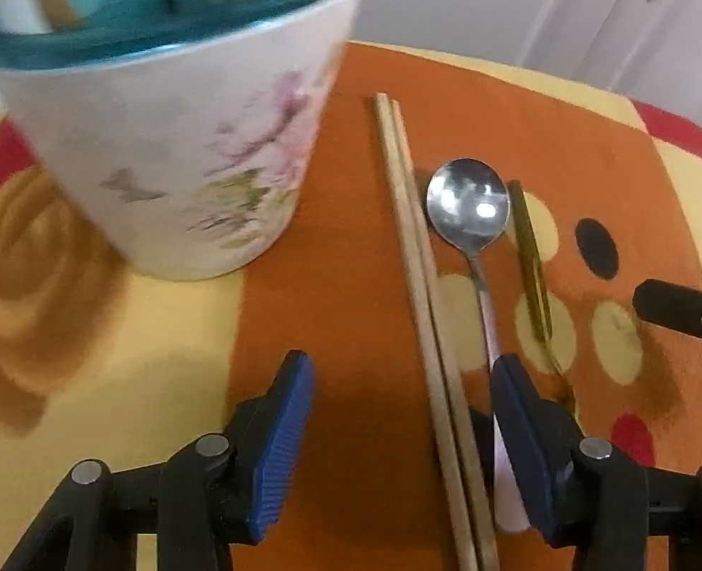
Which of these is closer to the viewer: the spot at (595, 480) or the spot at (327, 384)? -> the spot at (595, 480)
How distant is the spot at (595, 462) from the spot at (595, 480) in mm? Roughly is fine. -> 4 millimetres
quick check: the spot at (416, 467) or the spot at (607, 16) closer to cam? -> the spot at (416, 467)
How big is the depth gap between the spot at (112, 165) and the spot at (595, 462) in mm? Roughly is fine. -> 22 millimetres
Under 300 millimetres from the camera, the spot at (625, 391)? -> yep
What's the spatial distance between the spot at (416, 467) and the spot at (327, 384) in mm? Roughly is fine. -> 44 millimetres
